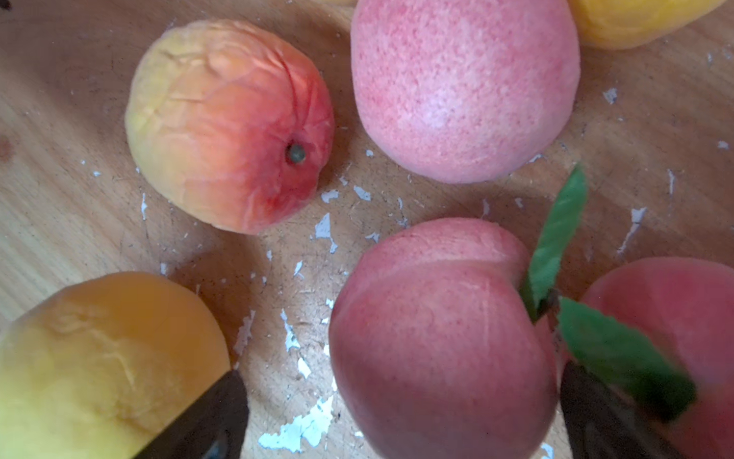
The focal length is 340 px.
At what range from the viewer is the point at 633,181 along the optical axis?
137 mm

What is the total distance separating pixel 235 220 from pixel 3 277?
6.50 inches

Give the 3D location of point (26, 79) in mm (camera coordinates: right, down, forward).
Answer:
(-181, -77, 199)

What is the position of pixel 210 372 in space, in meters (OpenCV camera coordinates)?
(-0.057, 0.049, 0.142)

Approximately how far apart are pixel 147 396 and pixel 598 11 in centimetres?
18.4

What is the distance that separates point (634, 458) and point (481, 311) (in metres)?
0.040

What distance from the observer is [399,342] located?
0.321ft

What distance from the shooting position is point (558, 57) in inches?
3.20

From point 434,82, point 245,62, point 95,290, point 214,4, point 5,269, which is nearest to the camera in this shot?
point 434,82

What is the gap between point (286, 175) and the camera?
4.91 inches

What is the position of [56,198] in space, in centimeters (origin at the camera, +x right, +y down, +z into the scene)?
(-15.8, -1.6, 19.6)

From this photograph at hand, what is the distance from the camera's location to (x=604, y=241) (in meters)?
0.141

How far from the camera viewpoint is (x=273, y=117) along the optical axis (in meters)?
0.111

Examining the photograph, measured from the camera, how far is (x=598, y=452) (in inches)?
3.22

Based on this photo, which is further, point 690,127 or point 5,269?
point 5,269

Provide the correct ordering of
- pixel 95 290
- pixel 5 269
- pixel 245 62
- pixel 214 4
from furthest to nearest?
pixel 5 269, pixel 214 4, pixel 95 290, pixel 245 62

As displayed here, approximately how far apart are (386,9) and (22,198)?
8.60 inches

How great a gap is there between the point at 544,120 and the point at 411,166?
0.143ft

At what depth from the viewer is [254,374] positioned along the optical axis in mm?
175

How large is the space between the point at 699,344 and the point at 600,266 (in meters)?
0.064

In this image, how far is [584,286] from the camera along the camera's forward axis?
0.143 metres

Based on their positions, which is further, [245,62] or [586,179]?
[586,179]
